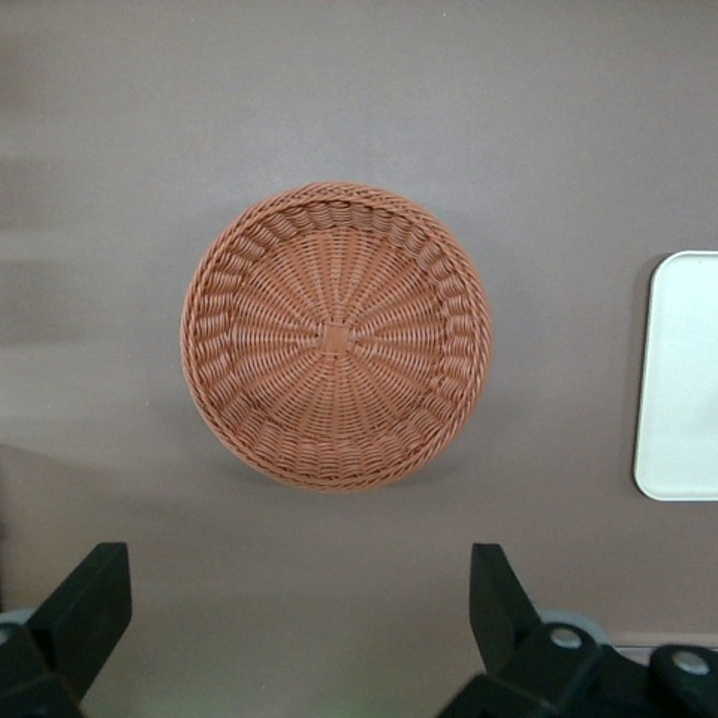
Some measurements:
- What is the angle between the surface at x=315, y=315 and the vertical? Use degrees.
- 87 degrees.
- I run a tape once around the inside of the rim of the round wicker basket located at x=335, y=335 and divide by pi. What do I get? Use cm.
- 27.5 cm.
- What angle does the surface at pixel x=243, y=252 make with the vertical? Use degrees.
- 35 degrees.
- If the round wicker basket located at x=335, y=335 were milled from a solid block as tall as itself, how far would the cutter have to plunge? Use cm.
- 4.4 cm.
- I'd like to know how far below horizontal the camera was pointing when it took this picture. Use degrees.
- 82 degrees.
